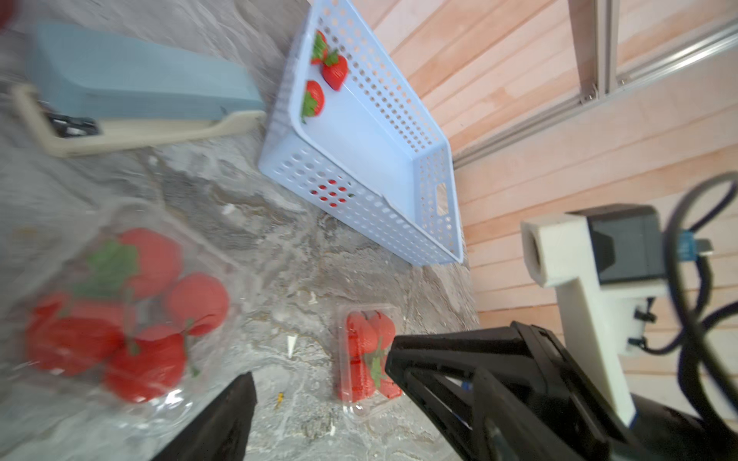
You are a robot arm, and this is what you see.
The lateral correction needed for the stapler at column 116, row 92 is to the left.
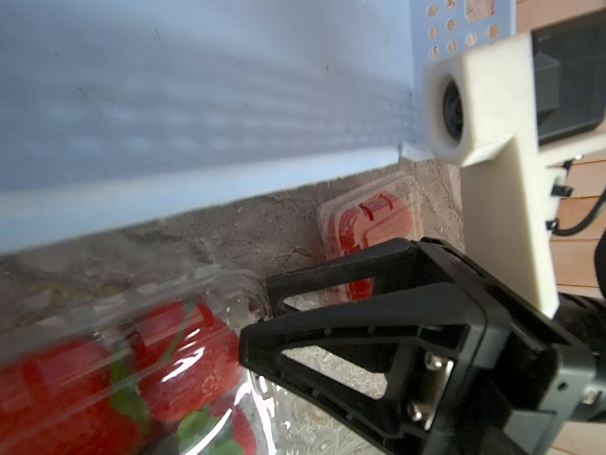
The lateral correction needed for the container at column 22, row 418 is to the left.
